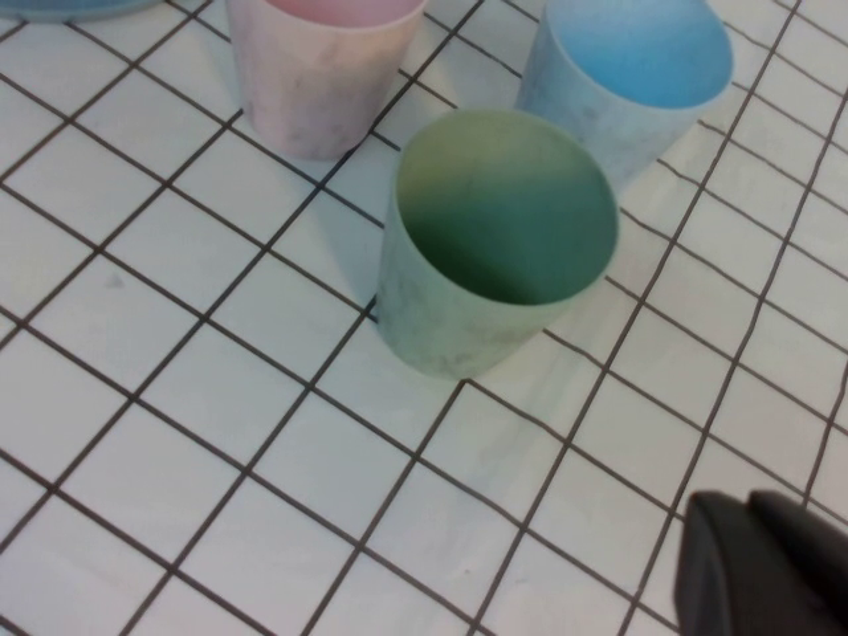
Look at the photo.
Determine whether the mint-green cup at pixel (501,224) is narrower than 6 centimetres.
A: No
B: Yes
A
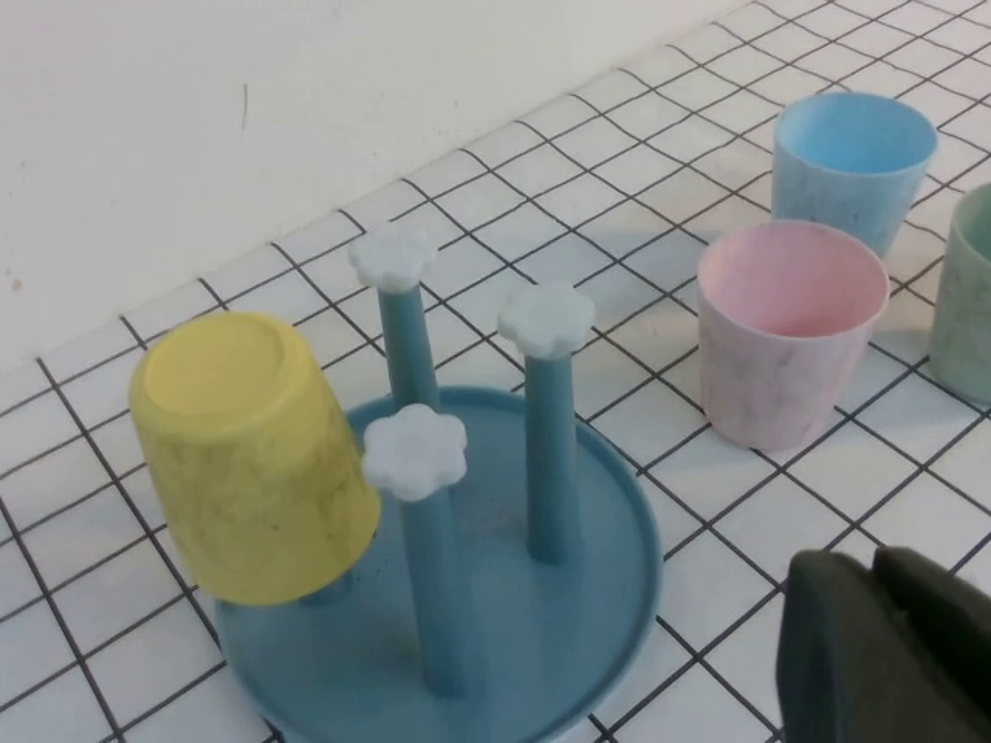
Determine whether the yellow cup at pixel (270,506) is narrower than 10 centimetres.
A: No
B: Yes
B
